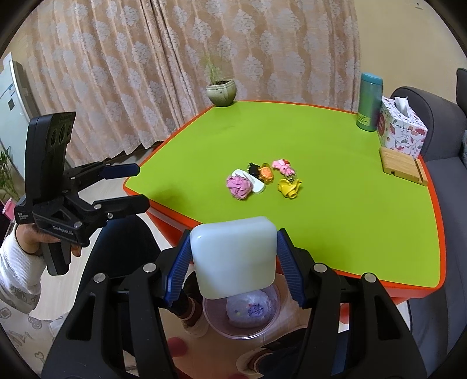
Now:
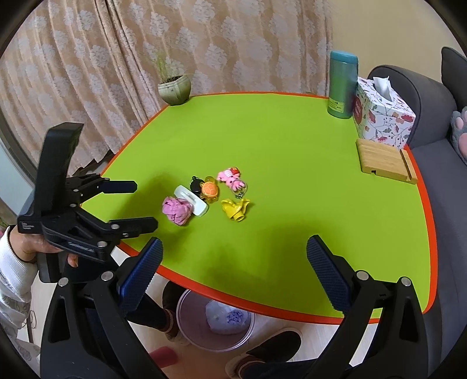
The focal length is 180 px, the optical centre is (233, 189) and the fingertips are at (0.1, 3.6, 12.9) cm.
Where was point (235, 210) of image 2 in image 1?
[290, 188]
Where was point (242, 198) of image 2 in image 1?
[295, 180]
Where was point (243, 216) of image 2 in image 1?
[296, 194]
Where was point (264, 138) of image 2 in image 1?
[306, 140]
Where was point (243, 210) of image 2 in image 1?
[296, 189]
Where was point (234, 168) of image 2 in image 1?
[285, 159]
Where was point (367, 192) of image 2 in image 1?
[387, 187]
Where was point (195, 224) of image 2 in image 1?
[253, 199]
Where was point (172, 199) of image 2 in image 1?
[236, 176]
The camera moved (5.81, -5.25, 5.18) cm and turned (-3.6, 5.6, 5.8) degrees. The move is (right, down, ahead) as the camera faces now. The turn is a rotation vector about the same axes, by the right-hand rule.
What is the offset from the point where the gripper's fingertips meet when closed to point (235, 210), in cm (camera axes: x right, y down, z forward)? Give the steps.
Same point in image 1: (290, 188)
Lens distortion: small
Corrected for the turn = (290, 188) rotated by (3.6, -5.6, -5.8) degrees = (270, 172)
Disparity in y = 172 - 210 = -38 px
Pixels from centre = 172 - 189 = -17 px
Depth = (focal length * move down - pixels from centre * move ahead) / disparity = (180 * (-5.25) - (-17) * 5.18) / (-38) = (-945 - (-88.06)) / (-38) = -856.94 / (-38) = 22.6 cm
Right of the camera = (x - centre x) * depth / focal length = (235 - 233) * 22.6 / 180 = 0.3 cm
Down from the camera = (y - centre y) * depth / focal length = (210 - 189) * 22.6 / 180 = 2.6 cm
Offset = (right, down, depth) - fingertips = (0.3, 2.6, 22.6) - (0.1, 3.6, 12.9) = (0.2, -1.0, 9.7) cm
Between the fingers? no
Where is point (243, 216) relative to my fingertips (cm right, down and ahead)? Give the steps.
Same point in image 1: (296, 194)
Lens distortion: small
Corrected for the turn = (296, 194) rotated by (3.6, -5.6, -5.8) degrees = (277, 177)
Disparity in y = 177 - 216 = -39 px
Pixels from centre = 177 - 189 = -12 px
Depth = (focal length * move down - pixels from centre * move ahead) / disparity = (180 * (-5.25) - (-12) * 5.18) / (-39) = (-945 - (-62.16)) / (-39) = -882.84 / (-39) = 22.6 cm
Right of the camera = (x - centre x) * depth / focal length = (243 - 233) * 22.6 / 180 = 1.3 cm
Down from the camera = (y - centre y) * depth / focal length = (216 - 189) * 22.6 / 180 = 3.4 cm
Offset = (right, down, depth) - fingertips = (1.3, 3.4, 22.6) - (0.1, 3.6, 12.9) = (1.2, -0.2, 9.7) cm
Between the fingers? no
